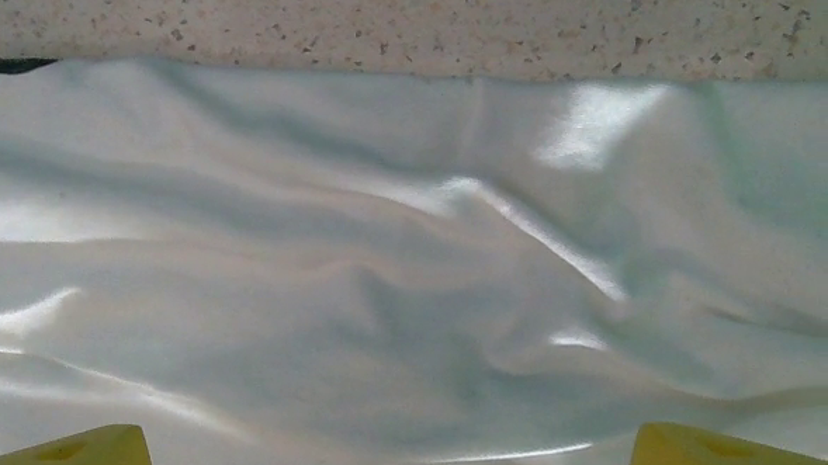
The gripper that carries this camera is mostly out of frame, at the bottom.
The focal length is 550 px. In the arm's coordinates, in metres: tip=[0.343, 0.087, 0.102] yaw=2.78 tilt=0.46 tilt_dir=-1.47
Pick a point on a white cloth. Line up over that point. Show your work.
White cloth: pixel (380, 312)
Going straight down, the gripper lands at: (447, 337)
Offset right in the image ~ -0.023 m
Offset up in the image ~ 0.007 m
Image right, in the arm's axes = (cos(yaw), sin(yaw)) = (cos(2.78), sin(2.78)) = (-0.935, 0.354)
Image up, in the arm's axes = (-sin(yaw), cos(yaw)) = (-0.354, -0.935)
Move = offset right * image right + offset up * image up = -0.023 * (-0.935, 0.354) + 0.007 * (-0.354, -0.935) = (0.019, -0.015) m
New position = tip + move = (0.343, 0.087) + (0.019, -0.015) = (0.362, 0.072) m
Distance to move = sqrt(0.019**2 + (-0.015)**2) = 0.024 m
Lined up before the move (within 0.02 m)? 0.024 >= 0.02, so no
